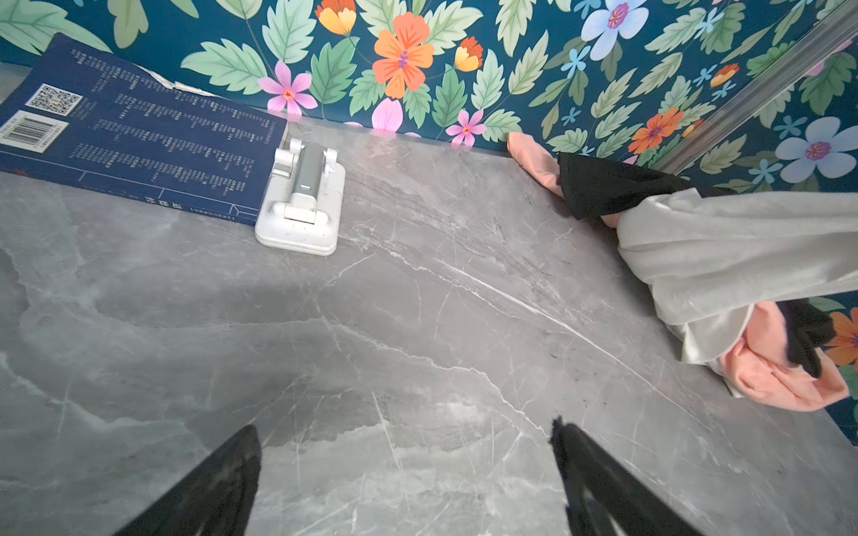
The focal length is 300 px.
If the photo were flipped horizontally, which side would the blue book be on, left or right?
Right

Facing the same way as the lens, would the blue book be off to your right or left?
Left

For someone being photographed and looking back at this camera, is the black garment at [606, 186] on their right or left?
Left

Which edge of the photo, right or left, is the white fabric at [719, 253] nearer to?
Right

